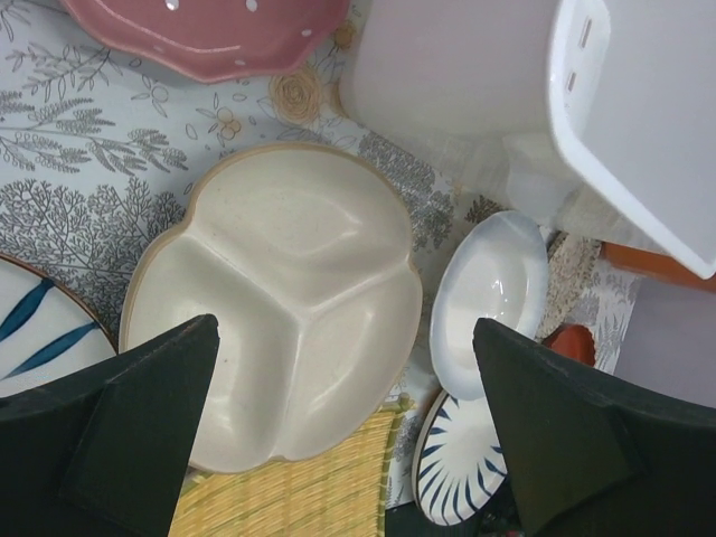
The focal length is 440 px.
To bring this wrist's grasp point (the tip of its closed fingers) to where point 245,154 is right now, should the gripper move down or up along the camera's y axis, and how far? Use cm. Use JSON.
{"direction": "up", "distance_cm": 7.9}

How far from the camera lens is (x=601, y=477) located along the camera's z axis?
7.5cm

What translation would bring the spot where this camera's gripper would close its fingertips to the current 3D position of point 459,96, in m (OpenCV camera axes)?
(0.054, -0.102, 0.059)

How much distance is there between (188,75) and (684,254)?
13.13 inches

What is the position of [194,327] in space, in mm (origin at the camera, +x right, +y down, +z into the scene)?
(-45, 16, 127)

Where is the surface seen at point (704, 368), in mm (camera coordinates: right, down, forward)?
(573, 155, 700)

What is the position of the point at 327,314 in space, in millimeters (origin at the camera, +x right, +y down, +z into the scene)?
(-15, 28, 295)

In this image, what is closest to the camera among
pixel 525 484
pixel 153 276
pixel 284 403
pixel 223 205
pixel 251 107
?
pixel 525 484

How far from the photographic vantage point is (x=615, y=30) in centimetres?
44.3

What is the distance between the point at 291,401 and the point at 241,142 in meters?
0.17

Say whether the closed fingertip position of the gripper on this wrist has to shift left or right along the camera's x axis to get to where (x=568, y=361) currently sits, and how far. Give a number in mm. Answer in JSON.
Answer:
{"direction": "right", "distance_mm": 52}

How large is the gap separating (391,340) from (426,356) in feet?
0.32

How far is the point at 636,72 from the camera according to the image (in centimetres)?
43.5

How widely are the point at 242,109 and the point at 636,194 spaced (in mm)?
377

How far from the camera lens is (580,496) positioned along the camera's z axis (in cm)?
8.1

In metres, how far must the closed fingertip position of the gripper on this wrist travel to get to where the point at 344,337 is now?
0.18

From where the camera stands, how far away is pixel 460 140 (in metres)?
0.23

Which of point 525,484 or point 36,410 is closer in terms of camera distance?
point 36,410

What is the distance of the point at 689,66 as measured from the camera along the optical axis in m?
0.41

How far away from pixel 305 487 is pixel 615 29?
1.736 feet

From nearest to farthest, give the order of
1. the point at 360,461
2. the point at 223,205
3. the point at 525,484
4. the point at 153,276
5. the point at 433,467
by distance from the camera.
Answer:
1. the point at 525,484
2. the point at 153,276
3. the point at 223,205
4. the point at 360,461
5. the point at 433,467

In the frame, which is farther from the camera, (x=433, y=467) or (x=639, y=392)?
(x=433, y=467)

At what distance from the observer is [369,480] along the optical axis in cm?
39.6

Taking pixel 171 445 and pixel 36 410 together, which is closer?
pixel 36 410

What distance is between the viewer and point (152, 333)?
22.4cm

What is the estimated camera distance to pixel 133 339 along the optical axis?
21.3cm

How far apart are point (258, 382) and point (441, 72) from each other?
21.0 centimetres
